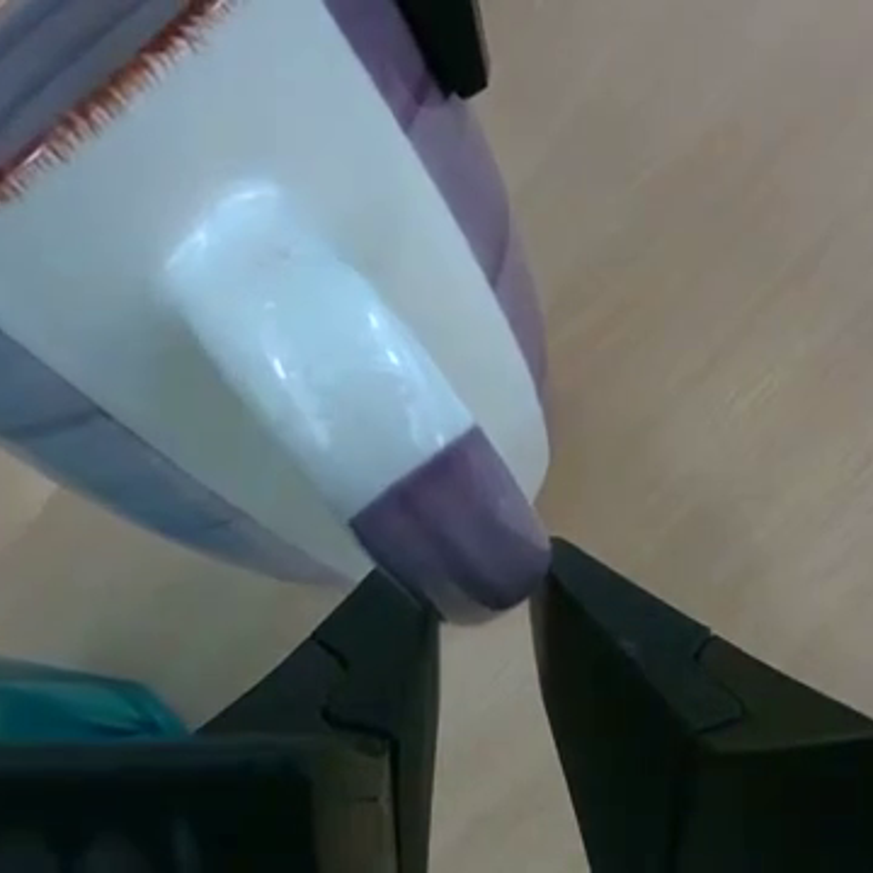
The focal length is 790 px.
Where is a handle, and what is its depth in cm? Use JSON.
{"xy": [338, 379], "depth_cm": 7.3}
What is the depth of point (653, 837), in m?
0.068
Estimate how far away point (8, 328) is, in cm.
7.9
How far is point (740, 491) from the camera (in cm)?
15.9
